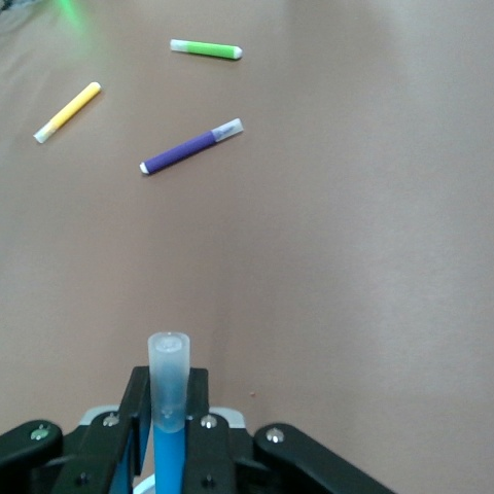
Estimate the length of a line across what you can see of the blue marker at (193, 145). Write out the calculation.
Real size ≈ 13.2 cm
Endpoints: (142, 170), (241, 123)
Size in pixels = √((241 − 142)² + (170 − 123)²) = 110 px
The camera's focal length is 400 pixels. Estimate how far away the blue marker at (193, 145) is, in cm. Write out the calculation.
Distance from the camera = focal length × real size ÷ size in pixels = 400 × 13.2 ÷ 110 = 48.0 cm
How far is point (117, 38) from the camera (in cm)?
71.3
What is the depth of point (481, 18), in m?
0.452
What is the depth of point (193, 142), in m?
0.482
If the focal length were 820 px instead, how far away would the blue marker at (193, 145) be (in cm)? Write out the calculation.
Distance from the camera = focal length × real size ÷ size in pixels = 820 × 13.2 ÷ 110 = 98.4 cm
